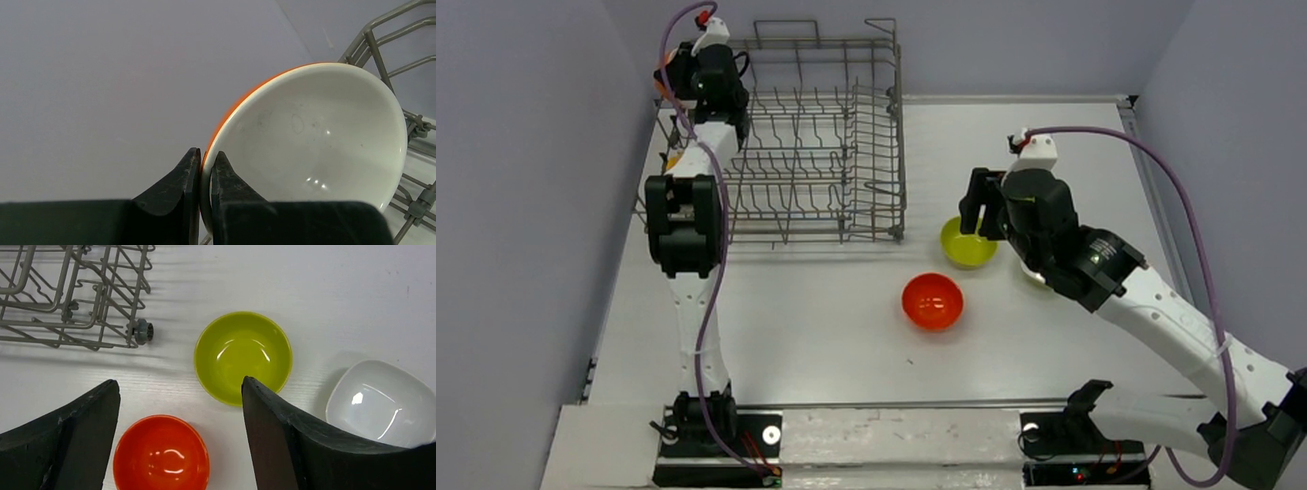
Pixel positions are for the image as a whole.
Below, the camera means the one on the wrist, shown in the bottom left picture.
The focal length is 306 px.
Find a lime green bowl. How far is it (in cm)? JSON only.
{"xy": [243, 356], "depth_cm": 39.7}
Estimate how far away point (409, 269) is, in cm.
38.9
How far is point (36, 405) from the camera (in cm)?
44.4
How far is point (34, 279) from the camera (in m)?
0.47
